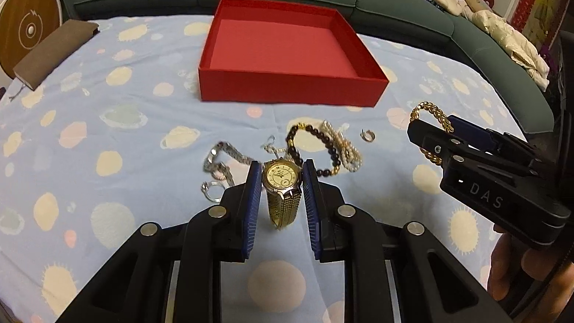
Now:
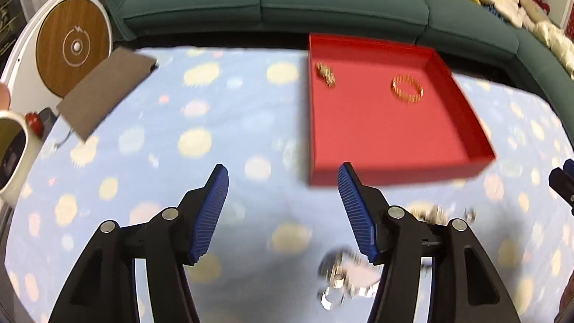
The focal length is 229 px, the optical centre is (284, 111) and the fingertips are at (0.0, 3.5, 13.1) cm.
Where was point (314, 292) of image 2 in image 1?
[200, 185]
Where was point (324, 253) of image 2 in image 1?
[209, 151]
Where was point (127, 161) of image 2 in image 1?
[65, 97]
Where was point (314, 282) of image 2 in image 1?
[200, 176]
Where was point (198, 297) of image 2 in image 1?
[100, 190]
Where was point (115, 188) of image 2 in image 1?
[53, 117]
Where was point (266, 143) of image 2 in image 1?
[173, 73]
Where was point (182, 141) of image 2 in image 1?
[110, 77]
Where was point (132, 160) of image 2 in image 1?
[69, 96]
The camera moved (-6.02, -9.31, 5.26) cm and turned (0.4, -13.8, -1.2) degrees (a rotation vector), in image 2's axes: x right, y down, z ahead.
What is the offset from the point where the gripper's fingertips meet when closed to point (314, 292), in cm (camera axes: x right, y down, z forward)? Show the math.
In image 1: (200, 185)
Lens distortion: too large to triangulate
Estimated depth ≈ 15.7 cm
Right of the camera ≈ 2.8 cm
Down from the camera ≈ 16.3 cm
Offset = (right, down, depth) − fingertips = (2.8, 16.3, 15.7) − (0.0, 3.5, 13.1) = (2.8, 12.8, 2.6) cm
Is that point where the fingertips would close? no
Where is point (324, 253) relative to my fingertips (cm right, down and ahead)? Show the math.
In image 1: (209, 151)
Lens distortion: too large to triangulate
Estimated depth ≈ 18.3 cm
Right of the camera ≈ 3.8 cm
Down from the camera ≈ 13.4 cm
Offset = (right, down, depth) − fingertips = (3.8, 13.4, 18.3) − (0.0, 3.5, 13.1) = (3.8, 9.9, 5.2) cm
Is that point where the fingertips would close? no
